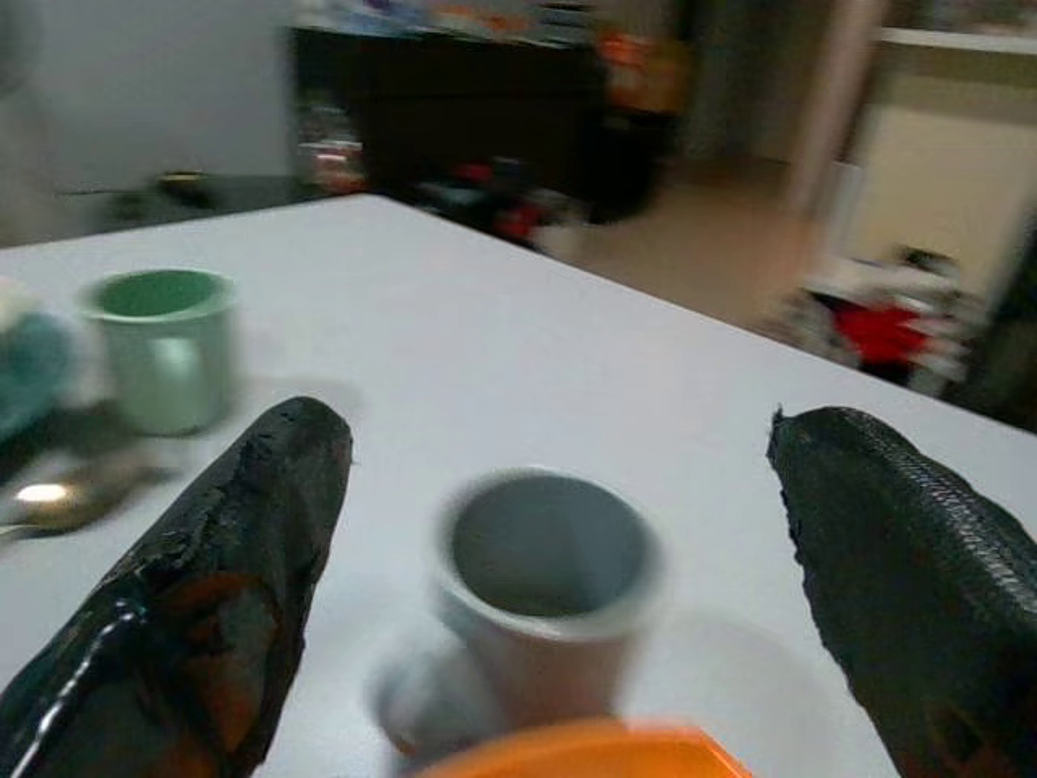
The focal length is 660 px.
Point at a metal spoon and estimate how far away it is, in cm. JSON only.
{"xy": [67, 503], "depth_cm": 31.6}
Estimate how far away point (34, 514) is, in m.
0.31
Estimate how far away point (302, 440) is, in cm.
8.5
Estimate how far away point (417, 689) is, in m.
0.26
